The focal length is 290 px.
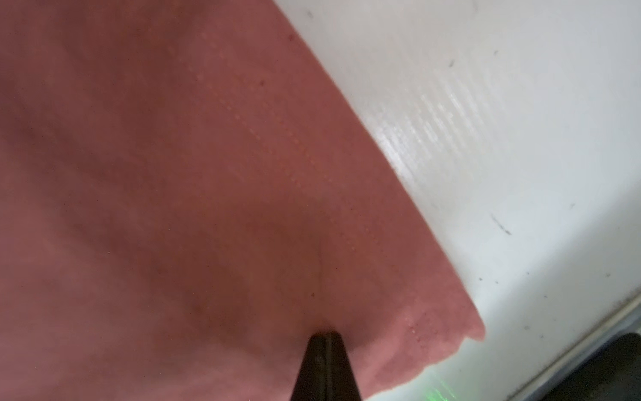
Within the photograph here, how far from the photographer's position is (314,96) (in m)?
0.071

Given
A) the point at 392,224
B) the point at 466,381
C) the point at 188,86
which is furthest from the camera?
the point at 466,381

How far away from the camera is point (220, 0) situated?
60 mm

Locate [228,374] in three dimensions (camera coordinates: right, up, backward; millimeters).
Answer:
(-29, -52, -94)

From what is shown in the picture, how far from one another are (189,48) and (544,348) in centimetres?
16.4

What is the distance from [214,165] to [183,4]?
33 mm

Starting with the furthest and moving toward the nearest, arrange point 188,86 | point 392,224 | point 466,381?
point 466,381 → point 392,224 → point 188,86

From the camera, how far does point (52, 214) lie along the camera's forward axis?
0.067 metres

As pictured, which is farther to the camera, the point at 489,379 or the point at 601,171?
the point at 489,379

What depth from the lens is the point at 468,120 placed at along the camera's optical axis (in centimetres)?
8.1

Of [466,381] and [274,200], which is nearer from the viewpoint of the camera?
[274,200]

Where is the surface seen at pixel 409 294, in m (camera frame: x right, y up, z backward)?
(0.029, -0.028, -0.095)

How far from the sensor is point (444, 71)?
2.94 inches

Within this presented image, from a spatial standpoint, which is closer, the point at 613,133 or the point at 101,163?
the point at 101,163

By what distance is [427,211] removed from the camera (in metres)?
0.088

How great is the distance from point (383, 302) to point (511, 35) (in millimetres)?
80

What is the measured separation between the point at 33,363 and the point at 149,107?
0.235 ft

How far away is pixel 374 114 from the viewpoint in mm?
75

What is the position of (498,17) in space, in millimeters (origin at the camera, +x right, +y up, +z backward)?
(47, 45, -73)

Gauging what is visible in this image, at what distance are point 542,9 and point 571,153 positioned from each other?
0.142 ft

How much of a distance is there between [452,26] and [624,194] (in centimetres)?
8.9

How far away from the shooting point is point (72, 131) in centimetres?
6.3

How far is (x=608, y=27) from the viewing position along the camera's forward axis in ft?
0.259
